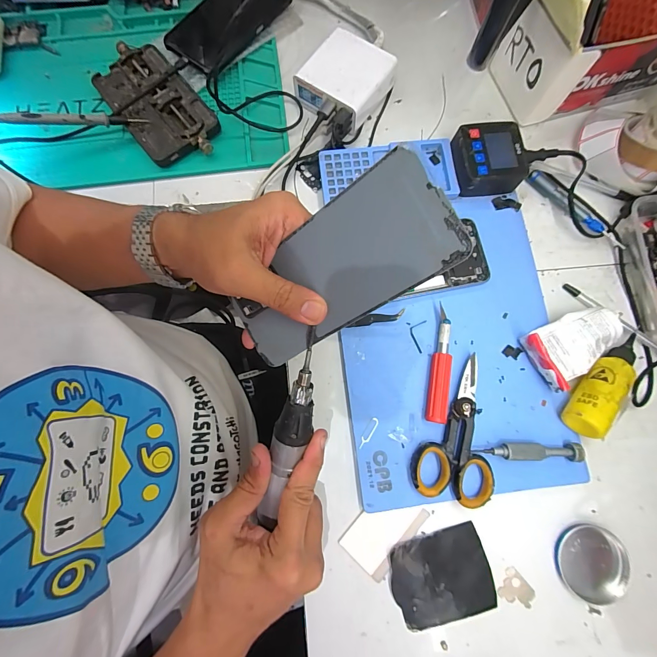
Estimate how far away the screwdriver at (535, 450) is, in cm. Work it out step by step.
Edges: (471, 450), (585, 453)
True size across the view ≈ 10.8 cm
Size in the image = √((585 − 471)² + (453 − 450)²) = 114 px
Focal length ≈ 340 px
Depth = focal length × true size / size in the image = 340 × 10.8 / 114 = 32.2 cm
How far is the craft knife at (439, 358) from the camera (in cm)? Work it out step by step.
Edges: (442, 307), (430, 422)
True size across the view ≈ 11.6 cm
Size in the image = √((442 − 430)² + (422 − 307)²) = 116 px
Depth = focal length × true size / size in the image = 340 × 11.6 / 116 = 34.0 cm
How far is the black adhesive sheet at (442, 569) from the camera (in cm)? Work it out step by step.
Edges: (391, 592), (489, 563)
True size across the view ≈ 9.4 cm
Size in the image = √((489 − 391)² + (592 − 563)²) = 102 px
Depth = focal length × true size / size in the image = 340 × 9.4 / 102 = 31.3 cm
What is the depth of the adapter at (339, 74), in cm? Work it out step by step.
Edges: (309, 58), (382, 102)
True size across the view ≈ 10.0 cm
Size in the image = √((382 − 309)² + (102 − 58)²) = 85 px
Depth = focal length × true size / size in the image = 340 × 10.0 / 85 = 40.0 cm
